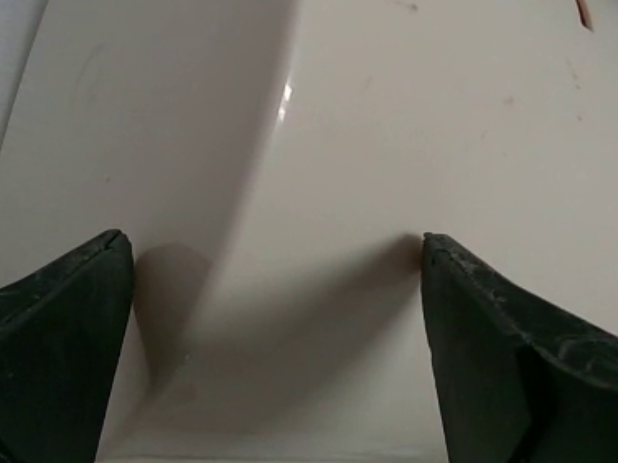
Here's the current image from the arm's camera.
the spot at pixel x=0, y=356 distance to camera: 8.5 centimeters
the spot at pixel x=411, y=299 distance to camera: 15.5 centimeters
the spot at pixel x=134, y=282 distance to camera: 15.0 centimeters
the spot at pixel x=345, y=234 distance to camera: 14.0 centimeters
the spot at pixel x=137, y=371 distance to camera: 14.6 centimeters
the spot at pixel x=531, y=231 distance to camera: 17.2 centimeters
